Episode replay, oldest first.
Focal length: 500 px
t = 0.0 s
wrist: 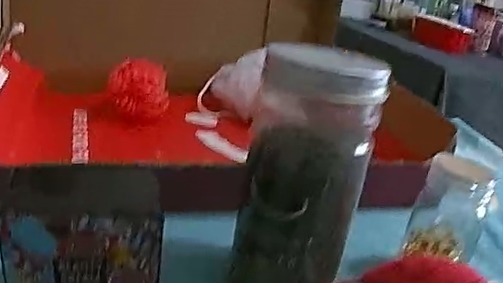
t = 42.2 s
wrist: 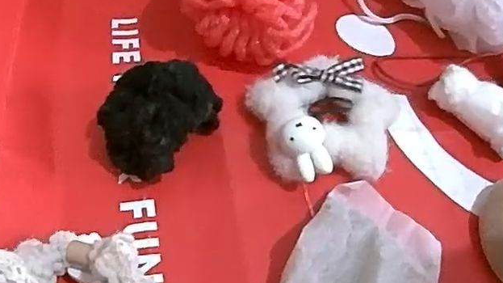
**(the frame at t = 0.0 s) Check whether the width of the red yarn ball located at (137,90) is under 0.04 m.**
No.

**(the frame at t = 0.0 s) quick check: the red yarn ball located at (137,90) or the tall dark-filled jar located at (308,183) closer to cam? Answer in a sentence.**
In the comparison between the red yarn ball located at (137,90) and the tall dark-filled jar located at (308,183), the closer to the camera is the tall dark-filled jar.

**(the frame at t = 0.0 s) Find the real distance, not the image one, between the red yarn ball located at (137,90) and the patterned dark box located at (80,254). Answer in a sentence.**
The actual distance between the red yarn ball located at (137,90) and the patterned dark box located at (80,254) is close to 0.265 m.

